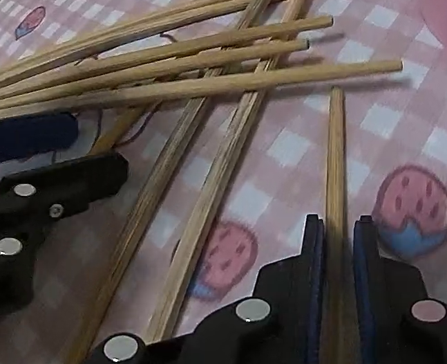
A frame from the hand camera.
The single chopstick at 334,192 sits thirteen centimetres from the camera.
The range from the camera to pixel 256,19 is eighteen centimetres.
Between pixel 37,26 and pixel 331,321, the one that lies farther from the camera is pixel 37,26.
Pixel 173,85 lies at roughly seventeen centimetres from the camera.
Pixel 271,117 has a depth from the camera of sixteen centimetres.
